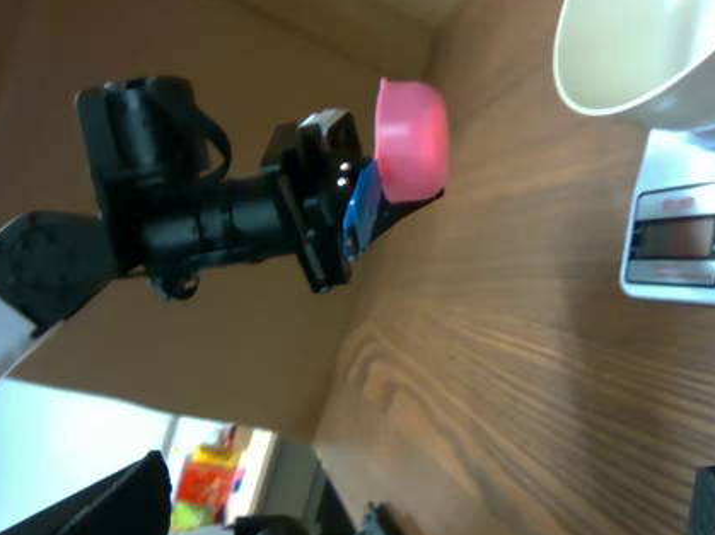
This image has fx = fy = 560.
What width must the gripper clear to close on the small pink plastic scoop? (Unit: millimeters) 42
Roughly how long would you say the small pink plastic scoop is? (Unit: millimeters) 68
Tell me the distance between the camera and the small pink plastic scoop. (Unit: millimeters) 309
